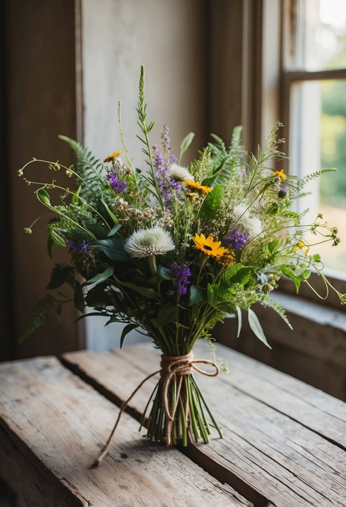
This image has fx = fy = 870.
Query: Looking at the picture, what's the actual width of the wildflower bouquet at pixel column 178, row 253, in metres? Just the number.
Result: 0.361
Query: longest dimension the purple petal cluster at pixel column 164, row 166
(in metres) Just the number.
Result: 0.089
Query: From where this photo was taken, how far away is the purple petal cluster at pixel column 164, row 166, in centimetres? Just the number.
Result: 104.7
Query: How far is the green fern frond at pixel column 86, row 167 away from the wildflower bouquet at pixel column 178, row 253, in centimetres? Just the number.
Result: 18.7
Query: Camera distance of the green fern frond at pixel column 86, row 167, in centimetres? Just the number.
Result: 109.1
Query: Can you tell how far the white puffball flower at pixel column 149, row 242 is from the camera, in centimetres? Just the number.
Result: 95.3
